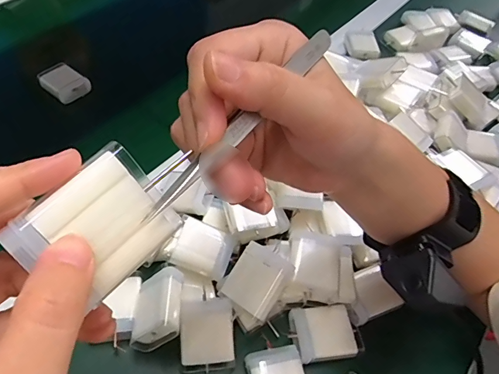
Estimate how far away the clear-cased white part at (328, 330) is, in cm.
33.8
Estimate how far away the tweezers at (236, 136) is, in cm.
17.1
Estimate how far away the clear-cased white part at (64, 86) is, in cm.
51.0
